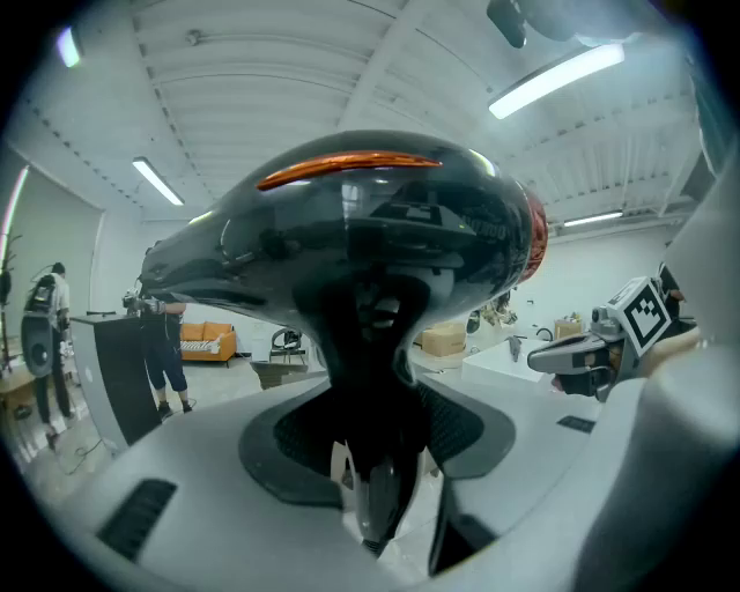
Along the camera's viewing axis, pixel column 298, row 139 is 137 centimetres out.
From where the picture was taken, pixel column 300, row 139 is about 138 centimetres away.
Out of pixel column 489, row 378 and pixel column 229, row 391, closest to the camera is pixel column 489, row 378.
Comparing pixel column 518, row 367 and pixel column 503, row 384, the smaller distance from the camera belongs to pixel column 503, row 384.
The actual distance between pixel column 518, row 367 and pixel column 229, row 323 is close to 454 centimetres.
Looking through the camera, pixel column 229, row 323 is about 263 centimetres away.
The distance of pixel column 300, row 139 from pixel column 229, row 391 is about 301 centimetres.
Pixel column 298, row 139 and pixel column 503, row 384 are 295 centimetres apart.
